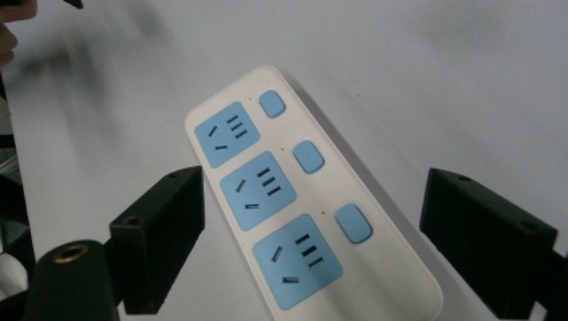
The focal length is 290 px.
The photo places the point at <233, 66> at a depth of 23 cm.
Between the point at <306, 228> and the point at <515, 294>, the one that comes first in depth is the point at <515, 294>.
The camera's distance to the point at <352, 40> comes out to 21 cm.
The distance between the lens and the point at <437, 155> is 17 cm.
